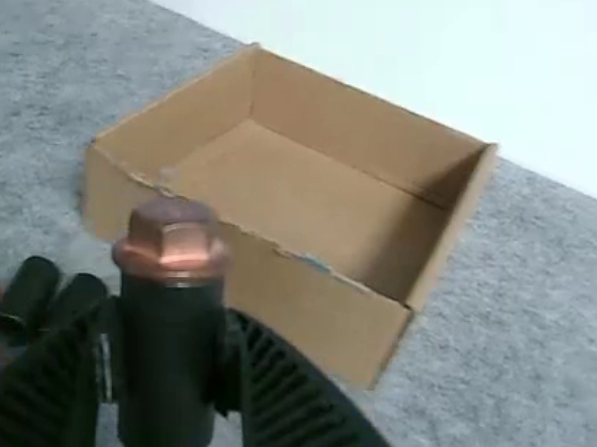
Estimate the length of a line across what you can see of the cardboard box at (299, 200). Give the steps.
Actual span: about 14.8 cm
Edges: (135, 114), (437, 272)
Apparent span = sqrt((437 - 135)^2 + (272 - 114)^2) = 341 px
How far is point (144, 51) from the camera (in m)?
0.471
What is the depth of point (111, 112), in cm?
39.8
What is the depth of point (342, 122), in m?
0.379
